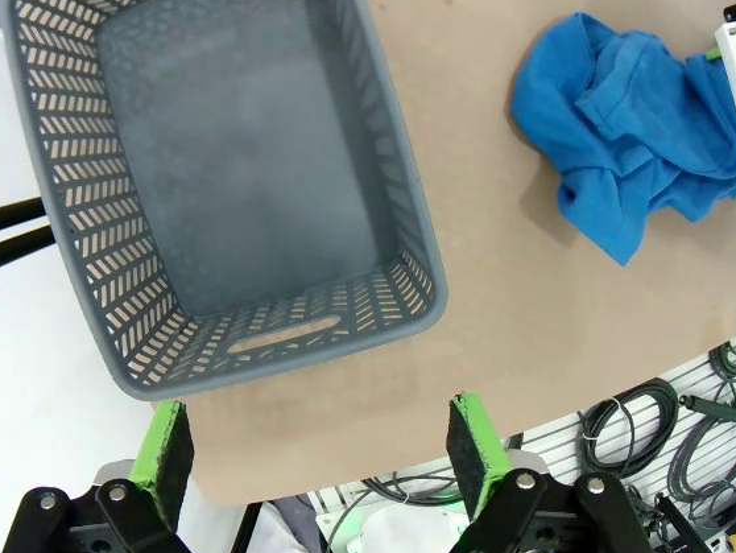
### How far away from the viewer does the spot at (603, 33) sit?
0.339 meters

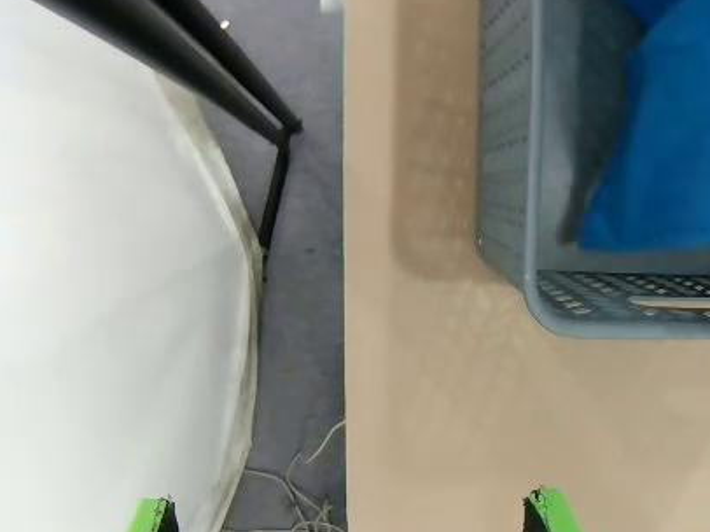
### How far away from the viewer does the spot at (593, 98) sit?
0.351 meters

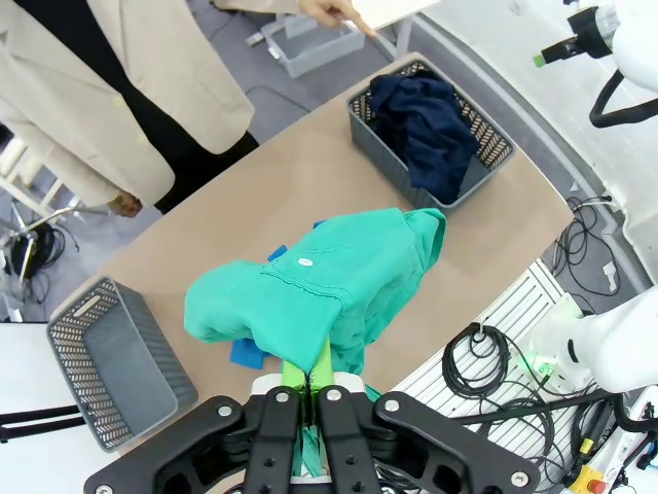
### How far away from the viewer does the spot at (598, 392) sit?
0.738 meters

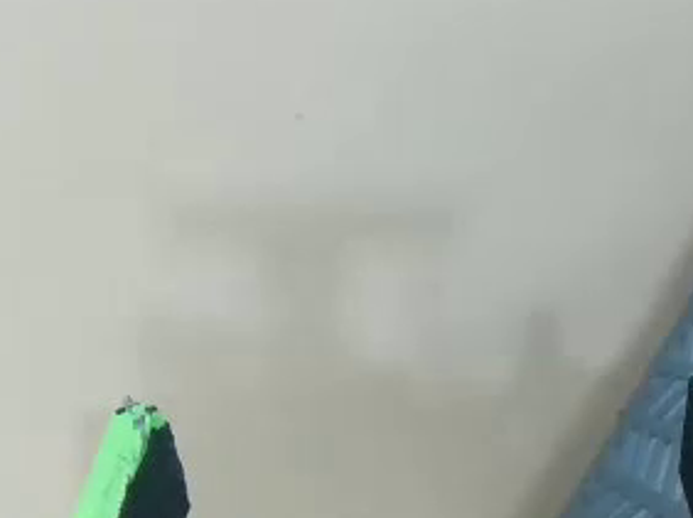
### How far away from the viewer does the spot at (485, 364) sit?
0.249 meters

